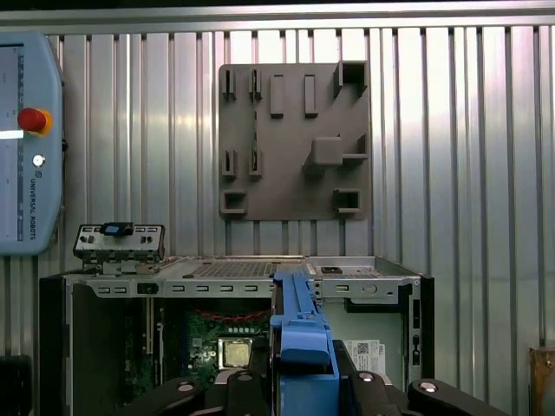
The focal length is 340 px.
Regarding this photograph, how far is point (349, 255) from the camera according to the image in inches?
18.75

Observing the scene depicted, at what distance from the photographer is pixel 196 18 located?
1.592 feet

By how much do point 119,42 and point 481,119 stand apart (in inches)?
20.73

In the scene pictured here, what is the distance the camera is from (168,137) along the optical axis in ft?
1.581

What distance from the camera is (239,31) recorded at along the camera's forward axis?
0.482 m

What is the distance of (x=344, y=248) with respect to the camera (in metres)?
0.479

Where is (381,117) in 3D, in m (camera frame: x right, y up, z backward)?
(0.145, 0.133, -0.480)

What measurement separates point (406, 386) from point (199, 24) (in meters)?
0.513

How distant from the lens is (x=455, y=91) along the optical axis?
1.577ft

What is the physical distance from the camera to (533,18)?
1.571ft

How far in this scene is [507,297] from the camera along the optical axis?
47.8cm

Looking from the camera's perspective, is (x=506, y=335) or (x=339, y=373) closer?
(x=339, y=373)

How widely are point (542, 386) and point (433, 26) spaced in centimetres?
52.0

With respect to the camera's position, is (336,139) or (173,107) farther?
(173,107)

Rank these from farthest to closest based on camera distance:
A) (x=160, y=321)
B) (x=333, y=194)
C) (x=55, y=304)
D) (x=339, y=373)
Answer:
1. (x=333, y=194)
2. (x=160, y=321)
3. (x=55, y=304)
4. (x=339, y=373)

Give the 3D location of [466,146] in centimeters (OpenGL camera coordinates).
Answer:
(26.7, 9.2, -48.0)

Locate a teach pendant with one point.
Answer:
(26, 138)

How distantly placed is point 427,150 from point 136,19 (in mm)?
453
